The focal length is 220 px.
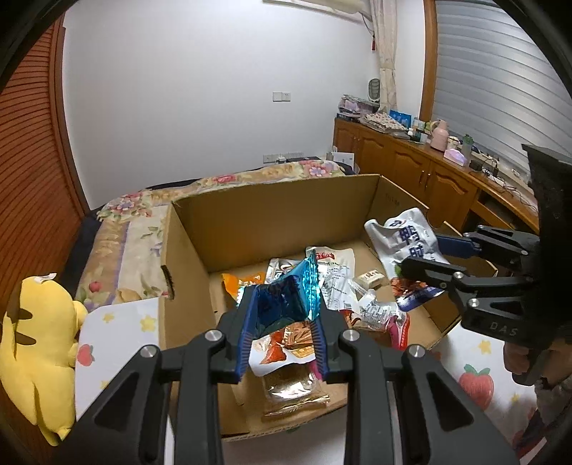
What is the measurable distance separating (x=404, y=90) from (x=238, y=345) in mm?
2228

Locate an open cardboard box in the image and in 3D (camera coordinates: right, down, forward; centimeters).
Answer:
[286, 215], at (0.3, -3.0, 29.3)

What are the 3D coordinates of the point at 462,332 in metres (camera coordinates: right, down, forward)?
(0.259, 0.138, 0.218)

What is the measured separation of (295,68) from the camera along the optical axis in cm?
151.1

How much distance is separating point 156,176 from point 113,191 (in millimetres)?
460

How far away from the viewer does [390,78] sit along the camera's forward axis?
4.632 feet

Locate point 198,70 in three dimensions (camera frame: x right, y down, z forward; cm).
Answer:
(-66.5, -130.1, 124.8)

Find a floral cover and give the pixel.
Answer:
(143, 222)

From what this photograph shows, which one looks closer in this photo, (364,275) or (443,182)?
(364,275)

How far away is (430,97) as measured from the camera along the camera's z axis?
1258mm

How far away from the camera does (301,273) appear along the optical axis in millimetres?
115

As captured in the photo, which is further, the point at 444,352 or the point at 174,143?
the point at 174,143

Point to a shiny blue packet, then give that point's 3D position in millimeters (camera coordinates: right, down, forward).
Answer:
(290, 297), at (3, 30, 109)

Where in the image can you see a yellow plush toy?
(36, 343)

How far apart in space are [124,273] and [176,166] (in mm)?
1405

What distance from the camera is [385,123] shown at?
1.47 metres

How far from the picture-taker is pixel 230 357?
0.07 m

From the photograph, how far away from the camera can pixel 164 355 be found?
67mm

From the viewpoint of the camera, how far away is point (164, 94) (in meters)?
1.26

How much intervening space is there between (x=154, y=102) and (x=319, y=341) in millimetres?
1915

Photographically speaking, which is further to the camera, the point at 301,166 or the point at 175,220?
the point at 301,166
